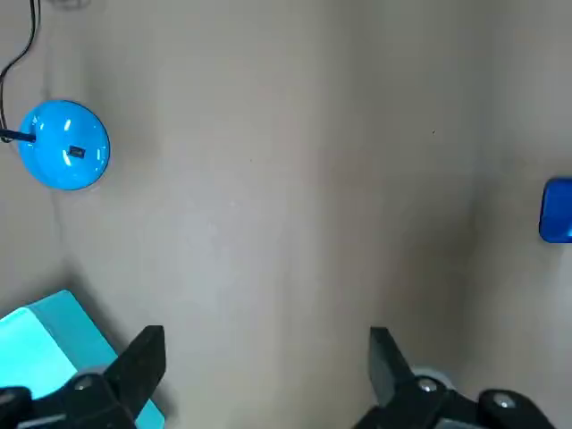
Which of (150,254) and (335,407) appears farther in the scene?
(335,407)

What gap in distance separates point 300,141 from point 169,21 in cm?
27.5

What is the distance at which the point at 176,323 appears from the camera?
2.004 feet

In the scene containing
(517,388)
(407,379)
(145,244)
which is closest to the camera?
(407,379)

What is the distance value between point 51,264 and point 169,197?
0.24m

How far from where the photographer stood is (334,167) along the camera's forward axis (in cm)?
57.0

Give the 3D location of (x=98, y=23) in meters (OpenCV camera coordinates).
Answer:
(-0.293, -0.304, 0.533)

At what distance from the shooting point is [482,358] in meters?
0.62

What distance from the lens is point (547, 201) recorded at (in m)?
0.57

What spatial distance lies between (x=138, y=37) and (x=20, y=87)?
0.21 meters

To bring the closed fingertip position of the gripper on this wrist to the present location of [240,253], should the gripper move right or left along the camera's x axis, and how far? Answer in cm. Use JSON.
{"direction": "left", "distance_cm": 7.1}

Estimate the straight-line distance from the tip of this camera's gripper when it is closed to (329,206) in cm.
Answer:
43.7

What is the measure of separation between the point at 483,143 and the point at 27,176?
2.479ft

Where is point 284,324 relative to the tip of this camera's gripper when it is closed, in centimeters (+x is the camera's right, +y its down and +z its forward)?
(0.3, 13.6, 45.6)

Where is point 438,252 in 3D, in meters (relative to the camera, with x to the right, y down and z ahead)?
(0.259, 0.057, 0.594)

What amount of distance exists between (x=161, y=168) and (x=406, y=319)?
0.49 meters

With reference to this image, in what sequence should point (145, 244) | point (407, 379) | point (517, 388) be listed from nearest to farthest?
point (407, 379)
point (145, 244)
point (517, 388)

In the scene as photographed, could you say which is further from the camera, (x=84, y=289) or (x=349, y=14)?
(x=84, y=289)

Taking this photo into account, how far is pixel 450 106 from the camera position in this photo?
1.825ft

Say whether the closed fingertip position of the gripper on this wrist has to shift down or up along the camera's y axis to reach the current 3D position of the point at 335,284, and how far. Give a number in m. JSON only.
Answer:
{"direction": "down", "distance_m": 0.062}

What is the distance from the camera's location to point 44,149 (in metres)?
0.53

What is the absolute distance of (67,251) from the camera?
589 millimetres

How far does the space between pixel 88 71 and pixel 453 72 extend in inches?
22.79

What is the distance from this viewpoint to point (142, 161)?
567 mm

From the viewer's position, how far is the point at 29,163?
544 millimetres

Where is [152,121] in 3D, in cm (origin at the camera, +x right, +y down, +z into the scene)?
(-21.8, -15.7, 55.7)
